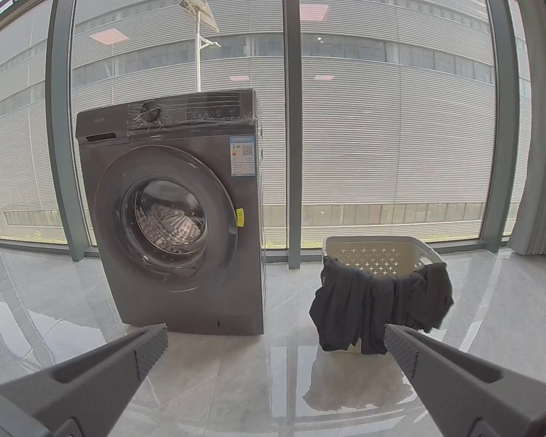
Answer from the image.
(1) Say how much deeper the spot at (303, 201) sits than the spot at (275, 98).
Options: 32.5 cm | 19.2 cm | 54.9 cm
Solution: 19.2 cm
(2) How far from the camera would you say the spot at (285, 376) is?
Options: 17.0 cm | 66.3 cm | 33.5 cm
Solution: 66.3 cm
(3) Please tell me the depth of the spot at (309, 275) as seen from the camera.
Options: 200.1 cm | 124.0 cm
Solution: 124.0 cm
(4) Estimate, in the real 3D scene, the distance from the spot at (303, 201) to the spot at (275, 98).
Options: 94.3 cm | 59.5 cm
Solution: 59.5 cm
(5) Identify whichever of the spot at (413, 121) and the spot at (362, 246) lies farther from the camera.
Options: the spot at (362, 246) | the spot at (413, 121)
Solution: the spot at (413, 121)
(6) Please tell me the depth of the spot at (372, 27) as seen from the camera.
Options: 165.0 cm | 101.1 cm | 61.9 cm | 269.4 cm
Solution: 101.1 cm
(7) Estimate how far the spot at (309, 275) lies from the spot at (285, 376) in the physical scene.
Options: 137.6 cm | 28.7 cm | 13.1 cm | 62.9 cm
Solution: 62.9 cm
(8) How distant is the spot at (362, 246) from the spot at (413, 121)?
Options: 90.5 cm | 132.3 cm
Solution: 90.5 cm
